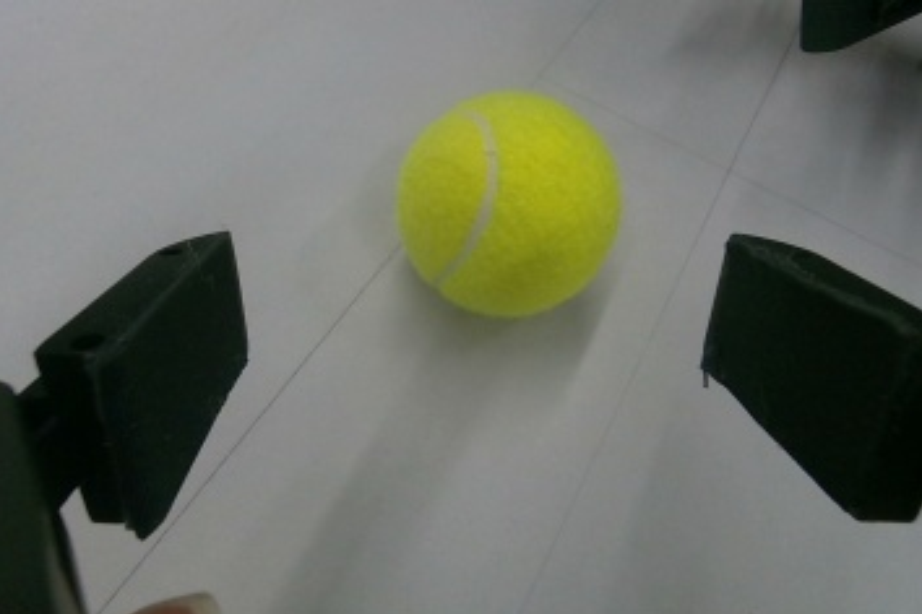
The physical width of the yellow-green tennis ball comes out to 6.2 centimetres.
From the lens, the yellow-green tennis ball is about 14.3 centimetres away.
